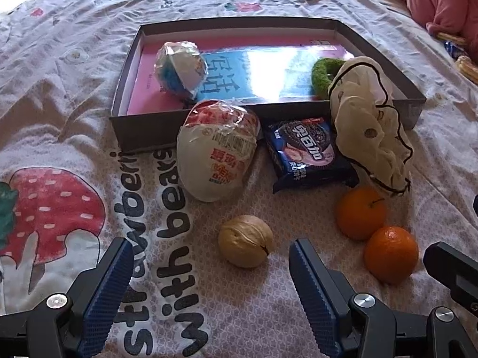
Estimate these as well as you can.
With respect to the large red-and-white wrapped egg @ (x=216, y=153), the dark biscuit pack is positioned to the right in the frame.
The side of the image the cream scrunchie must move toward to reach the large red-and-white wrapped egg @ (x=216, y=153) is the left.
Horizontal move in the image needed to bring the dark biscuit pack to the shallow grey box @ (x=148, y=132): left.
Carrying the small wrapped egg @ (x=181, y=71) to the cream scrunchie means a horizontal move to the right in the frame.
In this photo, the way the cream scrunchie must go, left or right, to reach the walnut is left.
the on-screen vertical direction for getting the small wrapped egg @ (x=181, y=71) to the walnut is down
